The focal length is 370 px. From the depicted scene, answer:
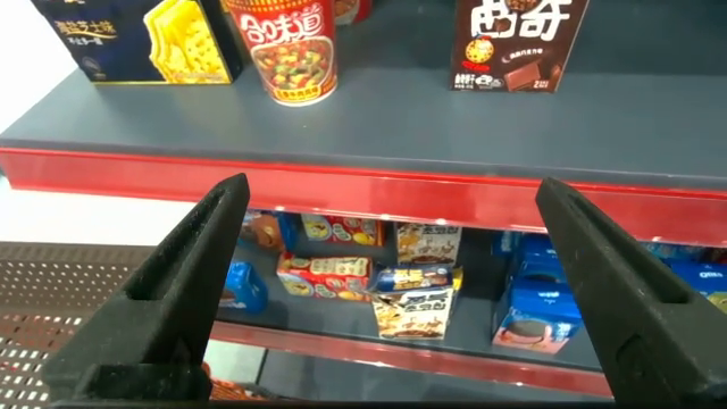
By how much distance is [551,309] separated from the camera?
48.5 cm

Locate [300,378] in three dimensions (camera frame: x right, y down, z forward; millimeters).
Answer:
(-153, 415, 909)

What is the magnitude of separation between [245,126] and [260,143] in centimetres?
2.9

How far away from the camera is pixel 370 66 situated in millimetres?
365

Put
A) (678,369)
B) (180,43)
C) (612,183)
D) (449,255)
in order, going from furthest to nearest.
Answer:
(449,255), (180,43), (612,183), (678,369)

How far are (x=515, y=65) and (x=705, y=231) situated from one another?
0.179 metres

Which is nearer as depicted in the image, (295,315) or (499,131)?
(499,131)

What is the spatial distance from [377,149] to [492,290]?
1.443ft

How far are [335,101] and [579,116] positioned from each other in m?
0.201

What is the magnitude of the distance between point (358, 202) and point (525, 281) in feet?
1.077

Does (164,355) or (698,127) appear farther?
(698,127)

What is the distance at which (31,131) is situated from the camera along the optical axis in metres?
0.340

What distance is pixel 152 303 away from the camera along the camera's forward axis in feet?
0.255

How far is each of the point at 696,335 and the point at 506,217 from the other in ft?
0.691

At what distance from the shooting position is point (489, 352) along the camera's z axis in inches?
22.91

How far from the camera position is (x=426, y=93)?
333mm

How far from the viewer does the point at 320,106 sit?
13.04 inches

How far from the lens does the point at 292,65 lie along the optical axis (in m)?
0.298

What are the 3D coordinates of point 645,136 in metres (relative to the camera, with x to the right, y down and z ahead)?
(0.212, -0.052, 0.284)

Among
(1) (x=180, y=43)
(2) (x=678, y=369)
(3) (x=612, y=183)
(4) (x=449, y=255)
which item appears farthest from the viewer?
(4) (x=449, y=255)

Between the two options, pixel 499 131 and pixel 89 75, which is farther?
pixel 89 75

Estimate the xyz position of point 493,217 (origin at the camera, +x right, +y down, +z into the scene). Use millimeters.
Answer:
(95, 8, 279)

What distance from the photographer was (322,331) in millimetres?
618
